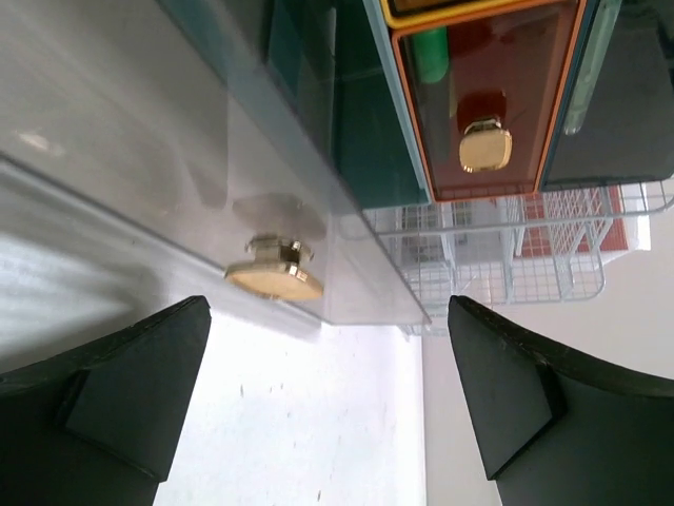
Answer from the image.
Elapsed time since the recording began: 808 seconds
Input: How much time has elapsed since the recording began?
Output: 808 seconds
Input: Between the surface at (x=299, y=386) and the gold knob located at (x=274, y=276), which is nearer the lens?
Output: The gold knob located at (x=274, y=276)
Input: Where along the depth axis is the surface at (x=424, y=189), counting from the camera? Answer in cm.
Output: ~29.7 cm
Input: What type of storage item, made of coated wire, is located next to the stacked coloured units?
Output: Rack
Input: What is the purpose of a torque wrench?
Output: A torque wrench is used to tighten fasteners to a specified torque.
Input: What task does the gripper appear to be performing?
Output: Reaching for a drawer knob
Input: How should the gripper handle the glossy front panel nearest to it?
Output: Grasp it by its protruding handle and pull gently and straight outward.
